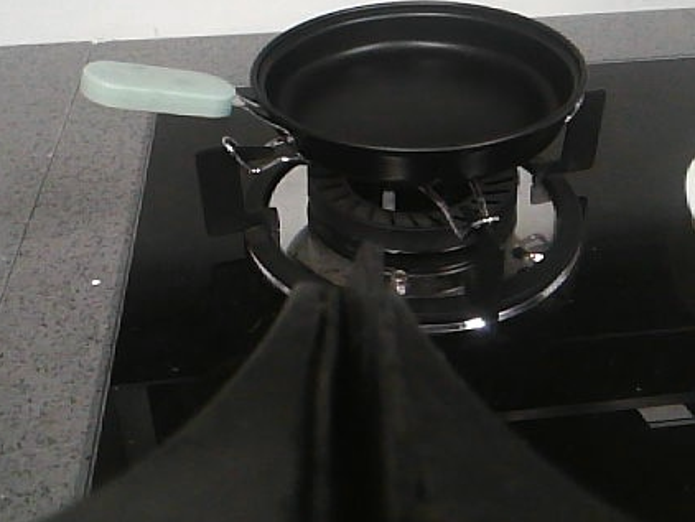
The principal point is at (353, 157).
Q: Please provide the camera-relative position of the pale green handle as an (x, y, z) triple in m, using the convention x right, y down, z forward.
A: [-0.082, -0.028, 0.337]
